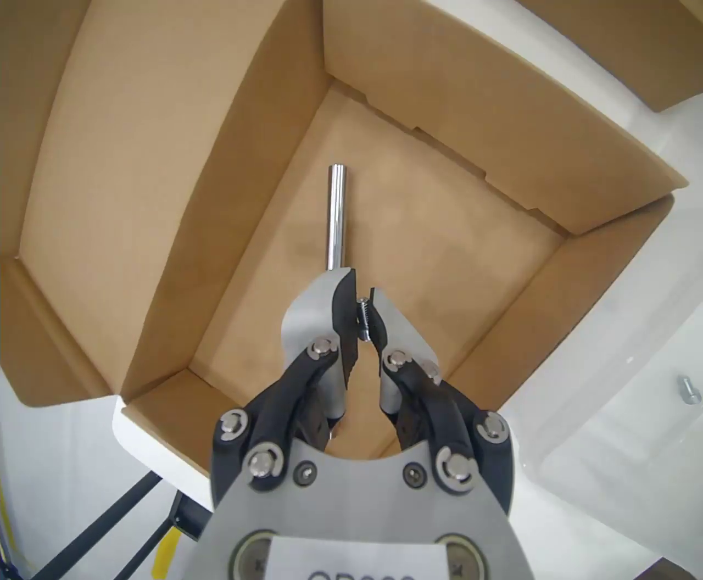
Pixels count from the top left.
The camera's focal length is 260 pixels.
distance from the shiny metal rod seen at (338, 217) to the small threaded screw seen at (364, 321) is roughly 0.09 metres
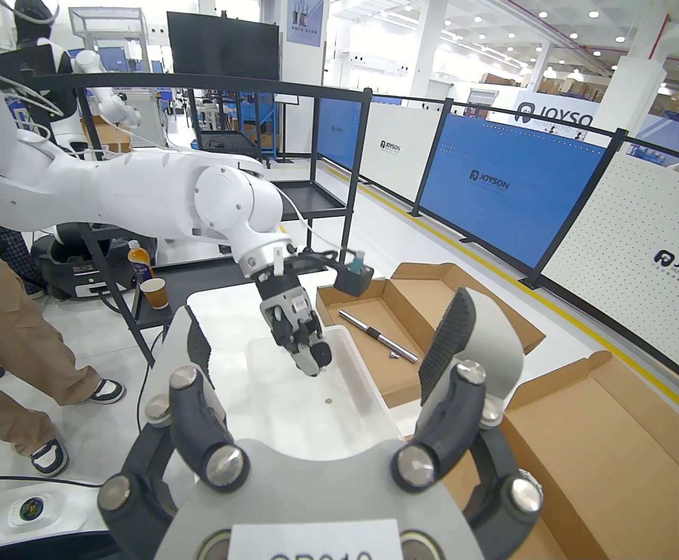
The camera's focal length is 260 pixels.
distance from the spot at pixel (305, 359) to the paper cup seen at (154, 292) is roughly 0.68 metres
